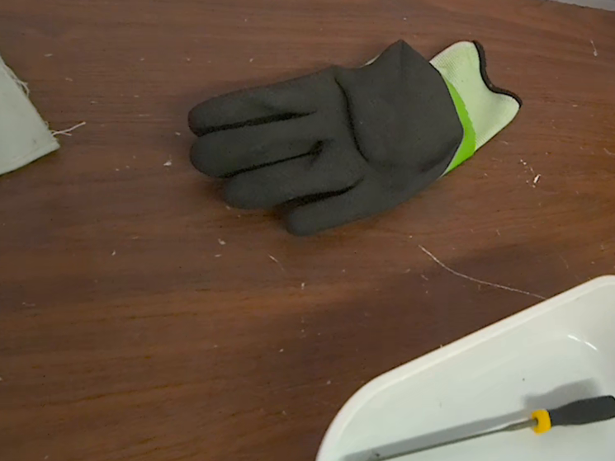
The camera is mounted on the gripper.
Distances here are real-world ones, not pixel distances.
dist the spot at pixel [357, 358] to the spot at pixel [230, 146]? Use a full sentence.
The distance from the spot at pixel [357, 358] to the spot at pixel [230, 146] is 13.3 centimetres.
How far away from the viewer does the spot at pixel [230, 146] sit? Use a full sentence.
The spot at pixel [230, 146] has a depth from the camera of 33.7 centimetres.
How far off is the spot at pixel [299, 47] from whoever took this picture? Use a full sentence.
The distance between the camera and the spot at pixel [299, 47] comes out to 40.8 centimetres.
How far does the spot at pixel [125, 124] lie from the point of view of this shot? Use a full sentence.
The spot at pixel [125, 124] is at a depth of 35.4 centimetres.
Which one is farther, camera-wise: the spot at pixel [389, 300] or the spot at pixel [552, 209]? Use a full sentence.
Given the spot at pixel [389, 300] and the spot at pixel [552, 209], the farther one from the lens is the spot at pixel [552, 209].
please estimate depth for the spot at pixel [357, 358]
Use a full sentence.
The depth of the spot at pixel [357, 358] is 32.6 centimetres.
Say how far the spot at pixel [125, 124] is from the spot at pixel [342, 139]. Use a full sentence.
Measured point to point, the spot at pixel [125, 124] and the spot at pixel [342, 139] are 12.0 centimetres apart.
